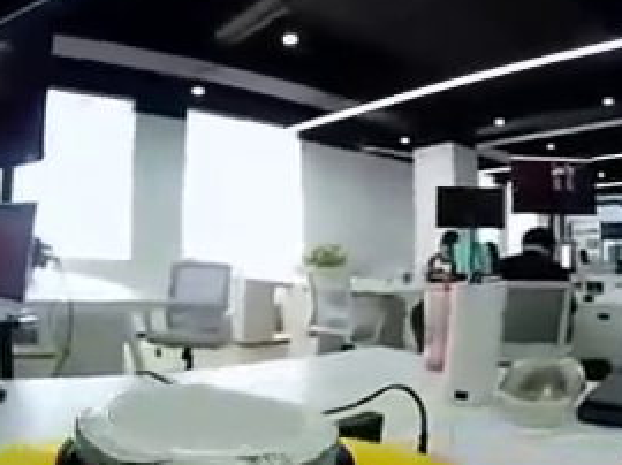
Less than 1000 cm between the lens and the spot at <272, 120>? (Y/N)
Y.
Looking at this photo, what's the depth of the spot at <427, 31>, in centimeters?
Approximately 388.8 cm.
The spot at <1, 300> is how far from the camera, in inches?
Approximately 34.6 in.
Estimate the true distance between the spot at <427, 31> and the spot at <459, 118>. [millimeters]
Approximately 2182 mm.
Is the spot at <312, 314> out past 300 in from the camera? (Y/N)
N.
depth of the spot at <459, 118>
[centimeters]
Approximately 587.4 cm.
